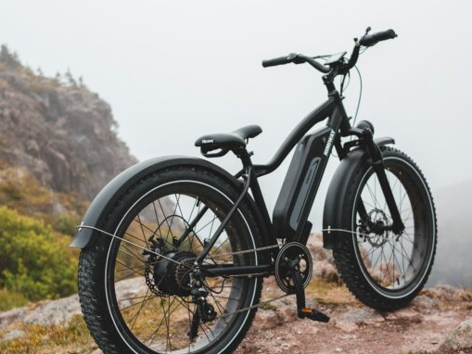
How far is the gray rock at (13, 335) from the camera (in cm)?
537.5
